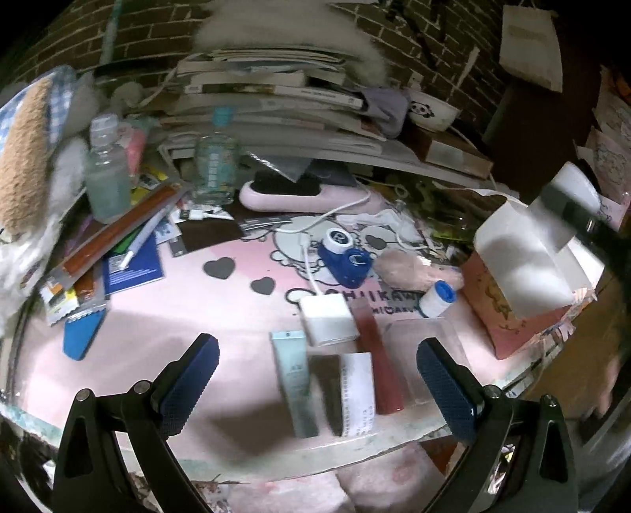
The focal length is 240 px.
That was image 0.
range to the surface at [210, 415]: 12.3 centimetres
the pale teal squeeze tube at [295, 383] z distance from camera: 15.0 centimetres
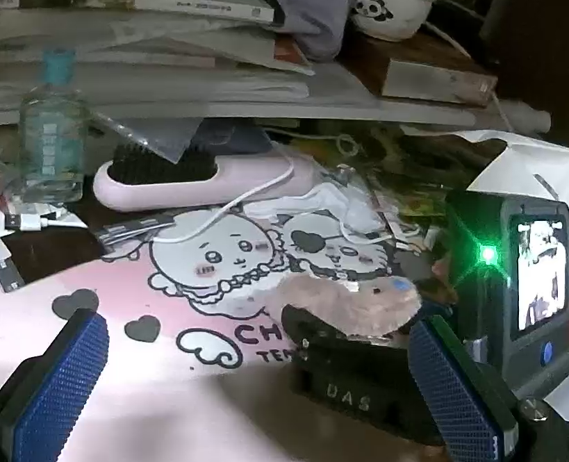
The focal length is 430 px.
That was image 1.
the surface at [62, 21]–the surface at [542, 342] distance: 38.5 centimetres
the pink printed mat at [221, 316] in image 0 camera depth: 17.4 centimetres
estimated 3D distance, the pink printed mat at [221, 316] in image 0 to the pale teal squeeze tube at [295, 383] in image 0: 7.5 centimetres
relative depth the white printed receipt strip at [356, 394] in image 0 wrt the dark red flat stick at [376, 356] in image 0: -3.1 centimetres
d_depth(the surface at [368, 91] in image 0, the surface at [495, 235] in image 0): 8.4 centimetres
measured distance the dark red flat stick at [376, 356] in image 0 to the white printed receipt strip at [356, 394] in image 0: 4.0 centimetres
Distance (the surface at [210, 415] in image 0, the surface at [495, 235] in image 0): 31.2 centimetres
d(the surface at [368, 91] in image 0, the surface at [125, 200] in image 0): 36.3 centimetres
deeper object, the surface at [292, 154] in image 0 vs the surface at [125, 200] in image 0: the surface at [292, 154] in image 0
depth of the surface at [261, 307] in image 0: 19.1 centimetres
